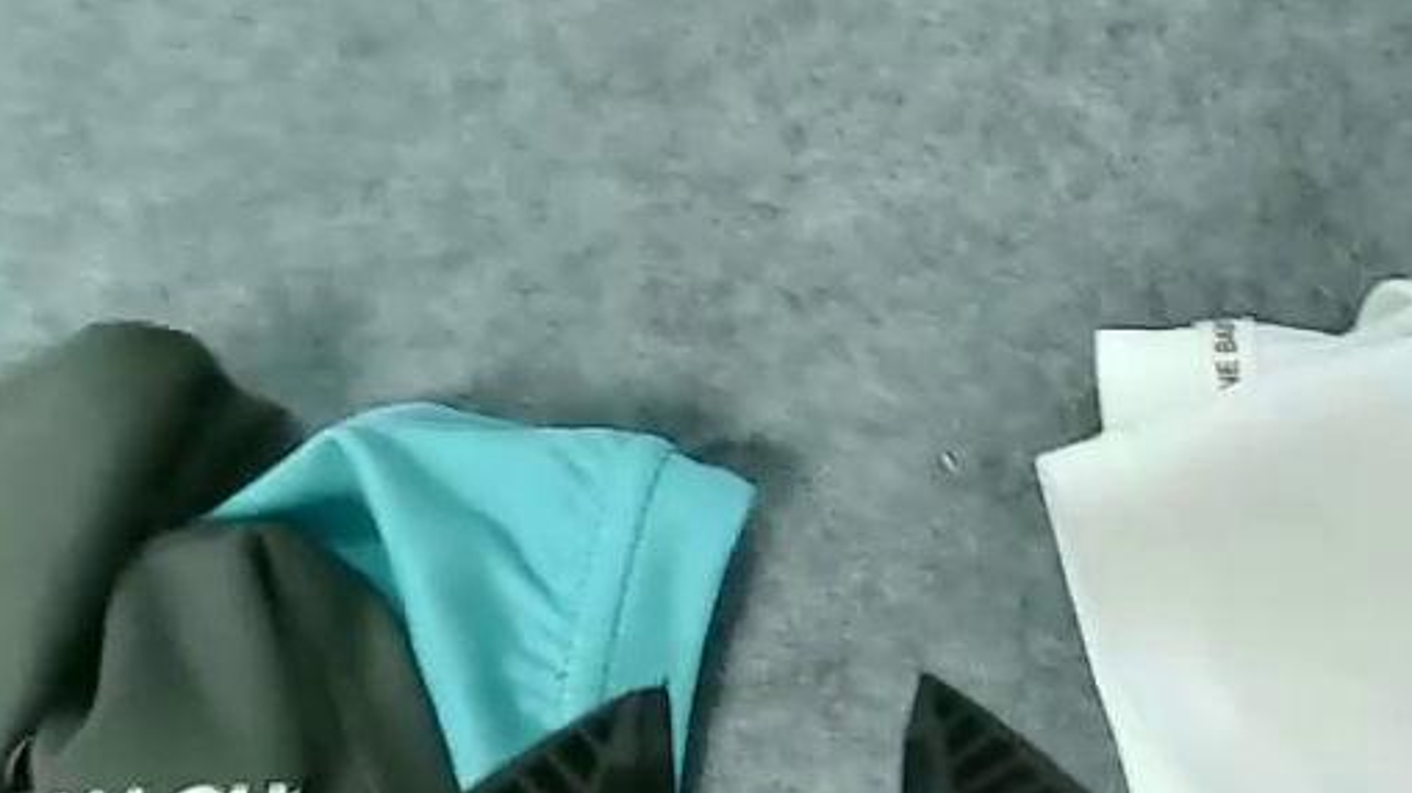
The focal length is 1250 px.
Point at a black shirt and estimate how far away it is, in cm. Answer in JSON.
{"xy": [54, 677], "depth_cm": 20.6}
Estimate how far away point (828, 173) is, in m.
0.27
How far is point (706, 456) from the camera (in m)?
0.27
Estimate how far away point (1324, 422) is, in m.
0.23
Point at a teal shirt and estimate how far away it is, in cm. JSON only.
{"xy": [528, 564], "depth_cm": 23.0}
